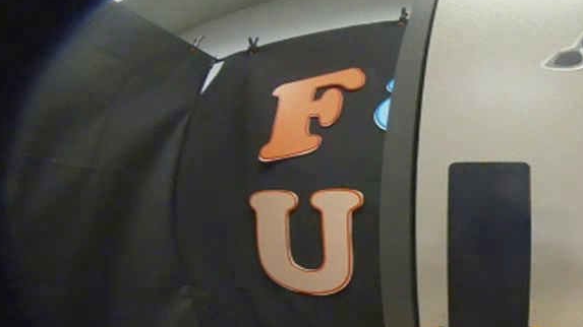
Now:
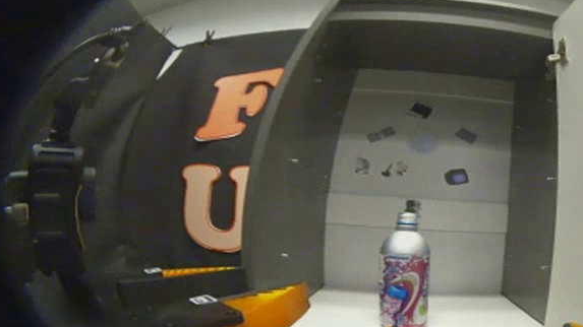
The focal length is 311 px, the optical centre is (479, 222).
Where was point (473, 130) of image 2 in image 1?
hidden
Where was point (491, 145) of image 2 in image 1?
out of view
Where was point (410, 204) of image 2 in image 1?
hidden
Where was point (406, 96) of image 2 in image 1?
hidden
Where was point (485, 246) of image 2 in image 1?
out of view
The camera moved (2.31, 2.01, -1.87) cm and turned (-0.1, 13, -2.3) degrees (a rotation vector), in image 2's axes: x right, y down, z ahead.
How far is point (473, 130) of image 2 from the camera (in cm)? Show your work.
Match in image 1: hidden, so can't triangulate
Depth by eye ≈ 66.4 cm
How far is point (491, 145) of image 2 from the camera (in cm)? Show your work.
Match in image 1: out of view, so can't triangulate
Depth by eye ≈ 67.2 cm
